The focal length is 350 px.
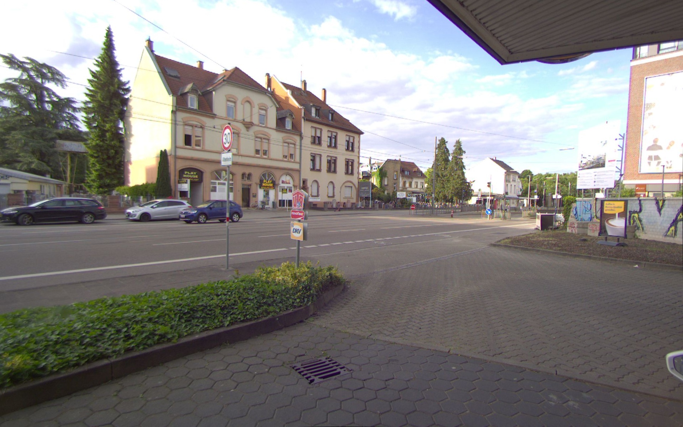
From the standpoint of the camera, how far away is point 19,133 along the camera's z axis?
5660 centimetres

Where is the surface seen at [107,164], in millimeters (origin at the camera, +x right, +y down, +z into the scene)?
(-26971, -5709, 40021)

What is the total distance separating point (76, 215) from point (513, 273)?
2351cm

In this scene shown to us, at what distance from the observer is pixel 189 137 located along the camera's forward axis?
3393 cm

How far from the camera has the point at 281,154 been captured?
4231 centimetres

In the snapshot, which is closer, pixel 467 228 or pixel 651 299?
pixel 651 299

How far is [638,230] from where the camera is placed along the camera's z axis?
1603 centimetres

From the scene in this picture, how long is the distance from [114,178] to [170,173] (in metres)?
12.3

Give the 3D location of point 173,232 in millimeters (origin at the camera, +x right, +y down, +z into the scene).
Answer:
(-7267, 690, 14911)

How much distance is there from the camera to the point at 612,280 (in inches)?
281

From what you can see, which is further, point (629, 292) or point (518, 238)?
point (518, 238)

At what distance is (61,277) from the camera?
7.40 meters

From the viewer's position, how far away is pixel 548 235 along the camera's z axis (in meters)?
14.4

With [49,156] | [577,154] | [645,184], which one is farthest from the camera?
[49,156]

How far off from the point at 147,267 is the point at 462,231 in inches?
653

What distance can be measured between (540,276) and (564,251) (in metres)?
3.77

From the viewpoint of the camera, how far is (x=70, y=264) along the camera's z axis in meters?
8.47

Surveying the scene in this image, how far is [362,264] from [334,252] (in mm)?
2399

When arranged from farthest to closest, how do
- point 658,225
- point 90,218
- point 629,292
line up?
point 90,218
point 658,225
point 629,292

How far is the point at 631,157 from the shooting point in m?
32.6

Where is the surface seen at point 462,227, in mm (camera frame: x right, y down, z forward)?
(7776, 694, 23004)

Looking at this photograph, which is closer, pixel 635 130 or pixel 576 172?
pixel 576 172

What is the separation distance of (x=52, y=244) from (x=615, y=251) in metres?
16.9
